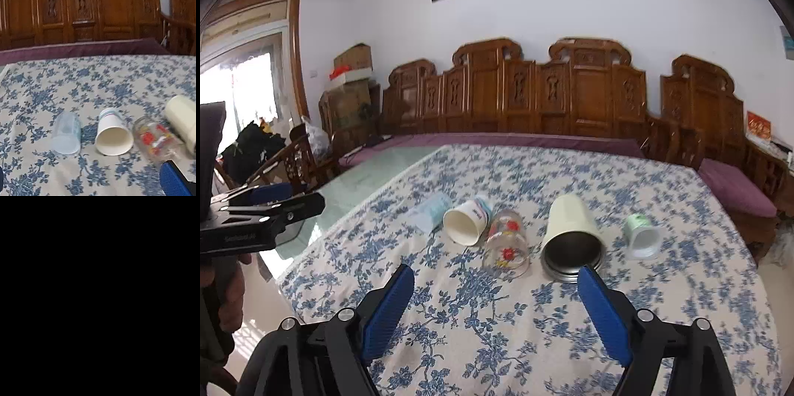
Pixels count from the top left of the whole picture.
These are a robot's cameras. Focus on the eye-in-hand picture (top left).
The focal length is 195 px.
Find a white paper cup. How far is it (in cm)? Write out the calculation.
Position in the image: (113, 132)
Edge pixels: (97, 129), (132, 135)
Size in pixels = √((132 − 97)² + (135 − 129)²) = 36 px
Actual size ≈ 6.6 cm
Distance from the camera = focal length × actual size ÷ size in pixels = 195 × 6.6 ÷ 36 = 35.8 cm
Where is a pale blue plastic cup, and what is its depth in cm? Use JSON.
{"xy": [66, 132], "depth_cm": 36.8}
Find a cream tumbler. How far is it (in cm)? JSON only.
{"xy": [193, 126], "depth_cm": 32.2}
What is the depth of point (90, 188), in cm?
31.4
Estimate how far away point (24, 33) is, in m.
1.337
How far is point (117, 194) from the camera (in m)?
0.300
